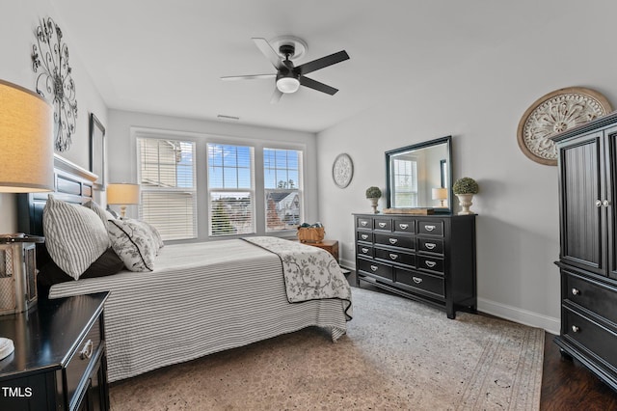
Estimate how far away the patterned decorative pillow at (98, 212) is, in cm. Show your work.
Opposite edges: (84, 202), (106, 223)
True size: about 23.3 cm
Size in the image = sqrt((106 - 84)^2 + (223 - 202)^2) = 30 px
Focal length: about 290 px
Depth = focal length * true size / size in the image = 290 * 23.3 / 30 = 225.2 cm
